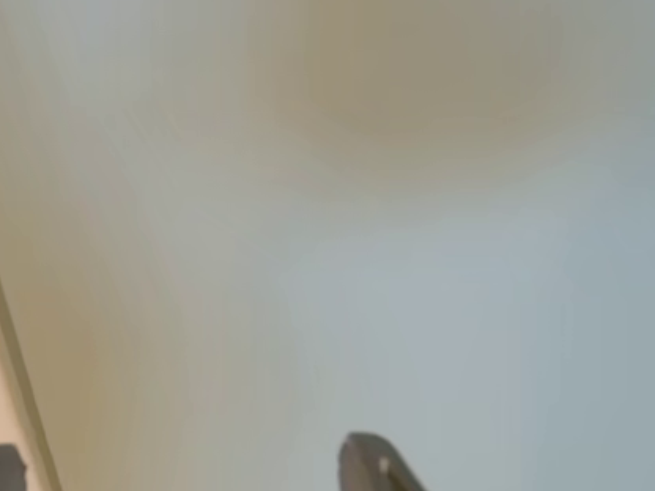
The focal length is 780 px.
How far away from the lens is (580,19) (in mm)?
262

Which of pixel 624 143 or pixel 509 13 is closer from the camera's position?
pixel 509 13

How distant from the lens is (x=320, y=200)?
0.290 metres

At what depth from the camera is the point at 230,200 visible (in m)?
0.289

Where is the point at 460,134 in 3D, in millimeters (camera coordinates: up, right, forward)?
(36, 44, 280)

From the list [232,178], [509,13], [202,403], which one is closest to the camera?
[509,13]

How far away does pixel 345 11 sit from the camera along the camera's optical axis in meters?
0.256

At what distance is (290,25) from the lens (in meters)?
0.258

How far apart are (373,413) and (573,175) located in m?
0.130

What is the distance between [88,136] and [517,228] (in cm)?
15.9

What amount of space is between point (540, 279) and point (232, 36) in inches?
5.82

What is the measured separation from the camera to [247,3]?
0.253 meters

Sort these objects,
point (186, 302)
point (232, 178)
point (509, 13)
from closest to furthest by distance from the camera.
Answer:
point (509, 13), point (232, 178), point (186, 302)

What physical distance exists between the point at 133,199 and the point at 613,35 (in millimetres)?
166

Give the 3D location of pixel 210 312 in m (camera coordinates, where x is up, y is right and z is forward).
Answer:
(-0.028, -0.048, 0.315)

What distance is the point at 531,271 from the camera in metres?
0.310

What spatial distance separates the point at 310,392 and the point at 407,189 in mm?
104

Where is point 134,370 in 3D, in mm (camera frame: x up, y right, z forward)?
(-56, -85, 331)

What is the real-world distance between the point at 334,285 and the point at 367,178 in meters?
0.047

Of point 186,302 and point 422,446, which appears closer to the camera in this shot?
point 186,302

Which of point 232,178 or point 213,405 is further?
point 213,405

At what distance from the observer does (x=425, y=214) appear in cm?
29.5

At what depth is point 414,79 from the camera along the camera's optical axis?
0.269 m
